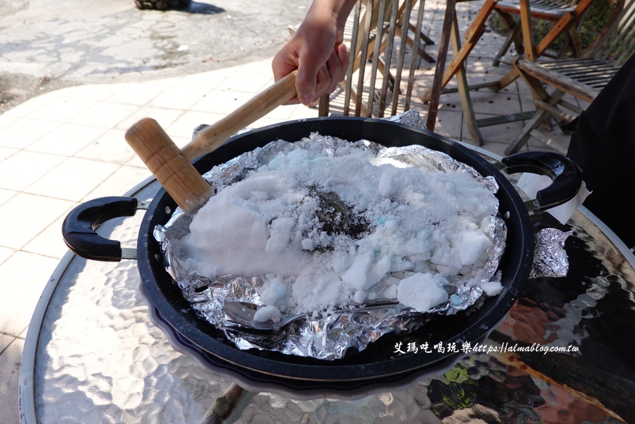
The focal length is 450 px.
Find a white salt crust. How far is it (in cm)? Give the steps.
Pixel: (343, 262)
Edges: (181, 239), (488, 226)
Span in the image = sqrt((488 - 181)^2 + (239 - 226)^2) = 307 px
True span ≈ 31.3 cm
Depth = focal length * true span / span in the image = 450 * 31.3 / 307 = 45.9 cm
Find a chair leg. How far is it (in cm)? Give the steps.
Pixel: (464, 88)
Edges: (454, 14), (475, 143)
Span in the image = sqrt((475 - 454)^2 + (143 - 14)^2) = 131 px
True span ≈ 36.2 cm
Depth = focal length * true span / span in the image = 450 * 36.2 / 131 = 124.4 cm
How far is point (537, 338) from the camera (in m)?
0.479
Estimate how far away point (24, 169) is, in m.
1.217
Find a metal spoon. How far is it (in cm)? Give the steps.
Pixel: (251, 308)
Edges: (230, 318), (455, 291)
Span in the image = sqrt((455 - 230)^2 + (318 - 291)^2) = 227 px
True span ≈ 21.2 cm
Depth = focal length * true span / span in the image = 450 * 21.2 / 227 = 42.0 cm
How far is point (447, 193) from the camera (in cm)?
50.3
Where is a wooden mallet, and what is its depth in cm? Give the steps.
Pixel: (202, 144)
Edges: (152, 173), (294, 84)
Span in the image = sqrt((294 - 152)^2 + (173 - 84)^2) = 168 px
True span ≈ 17.1 cm
Depth = focal length * true span / span in the image = 450 * 17.1 / 168 = 45.8 cm
